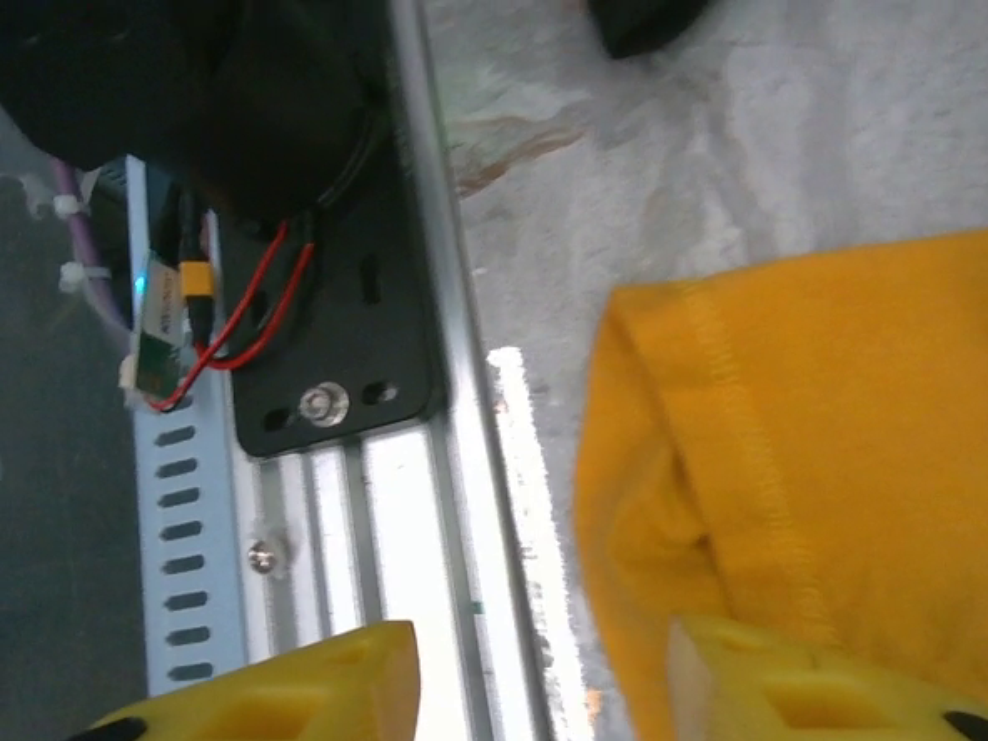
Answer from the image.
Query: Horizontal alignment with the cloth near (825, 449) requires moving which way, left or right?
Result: Right.
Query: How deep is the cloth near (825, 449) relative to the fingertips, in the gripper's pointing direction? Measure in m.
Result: 0.064 metres.
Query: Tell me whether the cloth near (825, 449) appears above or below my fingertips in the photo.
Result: Above.
